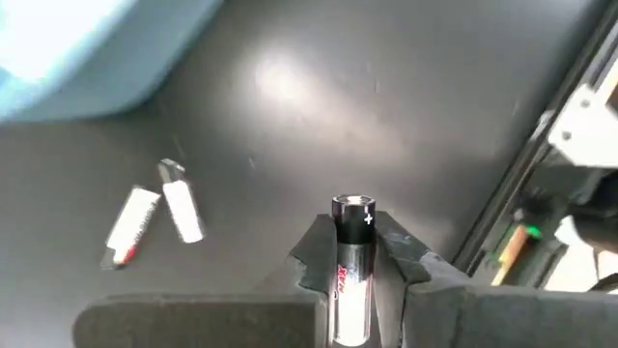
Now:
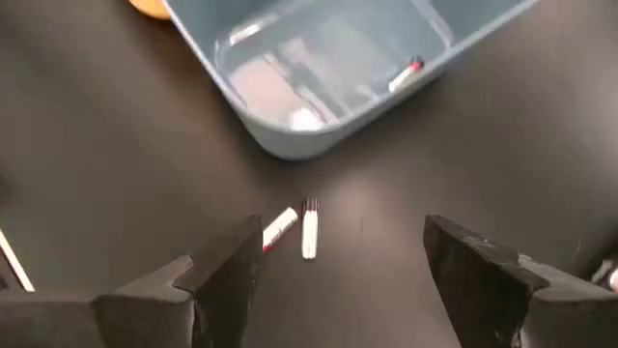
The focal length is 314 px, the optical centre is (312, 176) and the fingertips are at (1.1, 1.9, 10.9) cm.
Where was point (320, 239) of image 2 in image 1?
[202, 209]
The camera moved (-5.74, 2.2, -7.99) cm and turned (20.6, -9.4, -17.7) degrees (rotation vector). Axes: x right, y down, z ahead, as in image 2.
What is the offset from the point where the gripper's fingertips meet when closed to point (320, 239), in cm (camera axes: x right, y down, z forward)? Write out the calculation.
Same point in image 1: (202, 209)
Lens distortion: small
Corrected for the turn = (202, 209) rotated by (-20.6, 9.4, 17.7) degrees = (227, 296)
Parallax in x = 227 - 320 = -93 px
Pixels from centre = 227 - 312 = -85 px
Depth = (focal length × move right - pixels from centre × move ahead) / parallax = (314 × (-5.74) - (-85) × (-7.99)) / (-93) = (-1802.36 - 679.15) / (-93) = -2481.51 / (-93) = 26.7 cm
Right of the camera = (x - centre x) × depth / focal length = (320 - 312) × 26.7 / 314 = 0.7 cm
Down from the camera = (y - centre y) × depth / focal length = (239 - 176) × 26.7 / 314 = 5.4 cm
From the fingertips = (right, down, depth) - fingertips = (0.7, 5.4, 26.7) - (1.1, 1.9, 10.9) = (-0.4, 3.5, 15.8) cm
If I closed now, would that point be between the fingertips? no
